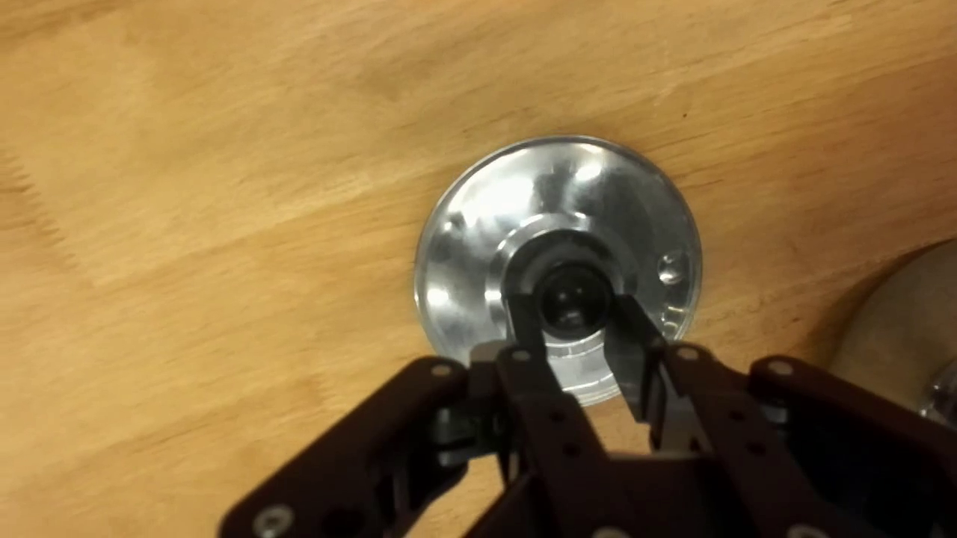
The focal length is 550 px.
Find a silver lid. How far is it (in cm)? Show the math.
Pixel: (570, 191)
Opposite edges: (415, 260), (695, 228)
Size in the image = √((695 - 415)² + (260 - 228)²) = 282 px
True size ≈ 9.1 cm
Distance = focal length · true size / size in the image = 550 · 9.1 / 282 = 17.7 cm
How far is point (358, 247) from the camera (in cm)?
19.0
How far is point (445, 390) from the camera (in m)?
0.11
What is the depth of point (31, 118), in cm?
17.9
